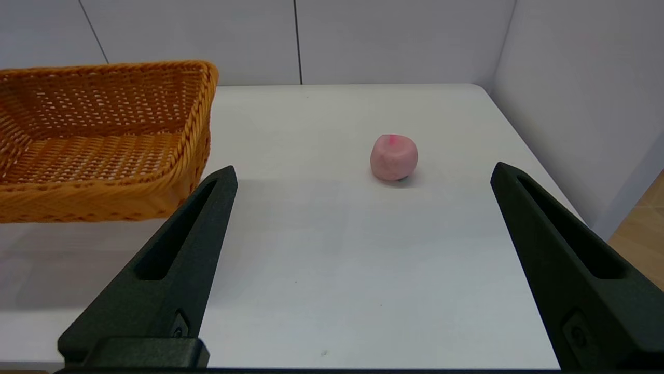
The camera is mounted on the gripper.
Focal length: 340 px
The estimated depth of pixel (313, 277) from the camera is twelve inches.
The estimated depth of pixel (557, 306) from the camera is three inches.
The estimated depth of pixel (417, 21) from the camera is twenty-three inches.
